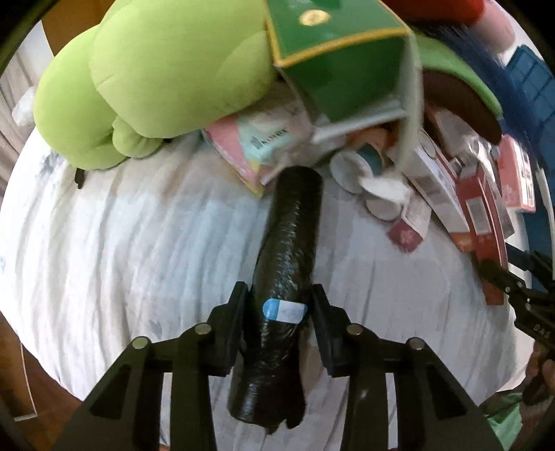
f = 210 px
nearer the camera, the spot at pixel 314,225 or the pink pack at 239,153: spot at pixel 314,225
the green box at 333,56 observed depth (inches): 3
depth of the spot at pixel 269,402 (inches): 3
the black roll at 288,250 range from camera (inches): 5
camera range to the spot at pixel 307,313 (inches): 4
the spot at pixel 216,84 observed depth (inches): 4
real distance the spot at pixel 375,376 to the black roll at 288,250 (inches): 3
